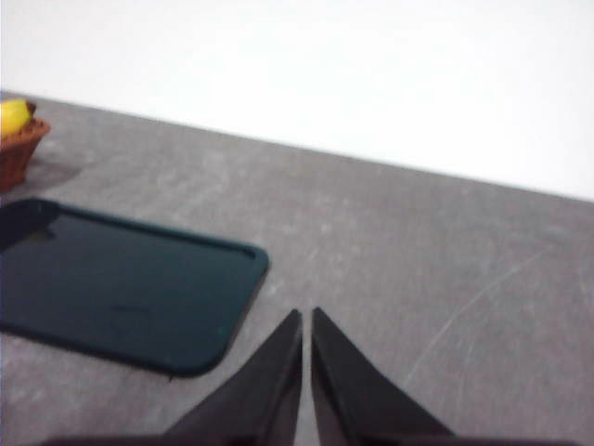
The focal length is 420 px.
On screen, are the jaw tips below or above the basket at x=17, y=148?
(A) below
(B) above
A
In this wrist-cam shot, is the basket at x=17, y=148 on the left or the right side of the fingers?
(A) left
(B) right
A
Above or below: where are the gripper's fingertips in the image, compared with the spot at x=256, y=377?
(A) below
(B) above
B
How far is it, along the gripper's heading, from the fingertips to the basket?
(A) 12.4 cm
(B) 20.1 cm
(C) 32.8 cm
C
